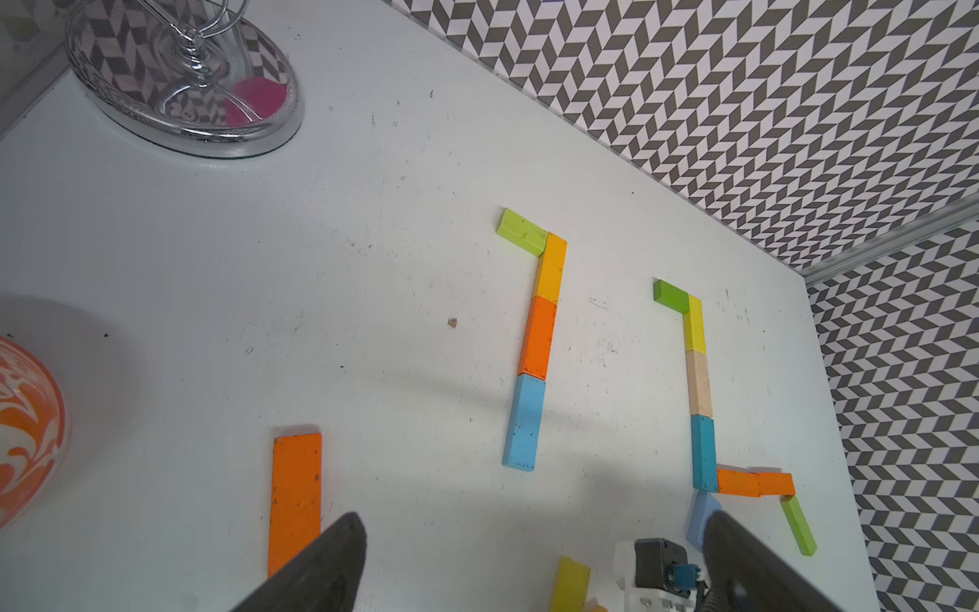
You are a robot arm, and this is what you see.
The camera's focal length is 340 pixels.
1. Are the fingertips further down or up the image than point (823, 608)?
up
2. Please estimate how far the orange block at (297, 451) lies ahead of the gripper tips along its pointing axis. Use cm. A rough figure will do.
approximately 12 cm
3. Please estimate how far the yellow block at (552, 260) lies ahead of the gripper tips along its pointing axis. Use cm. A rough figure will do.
approximately 35 cm
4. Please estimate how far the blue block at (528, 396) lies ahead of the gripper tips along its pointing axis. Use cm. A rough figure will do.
approximately 22 cm
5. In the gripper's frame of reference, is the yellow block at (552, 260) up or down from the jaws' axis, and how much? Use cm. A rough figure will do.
4 cm down
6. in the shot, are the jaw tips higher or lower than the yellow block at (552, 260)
lower
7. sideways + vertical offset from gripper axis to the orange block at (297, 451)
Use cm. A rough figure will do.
16 cm left, then 10 cm down
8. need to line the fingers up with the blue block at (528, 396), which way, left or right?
right
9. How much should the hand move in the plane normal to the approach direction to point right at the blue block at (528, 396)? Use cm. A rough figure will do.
1 cm right, then 13 cm down
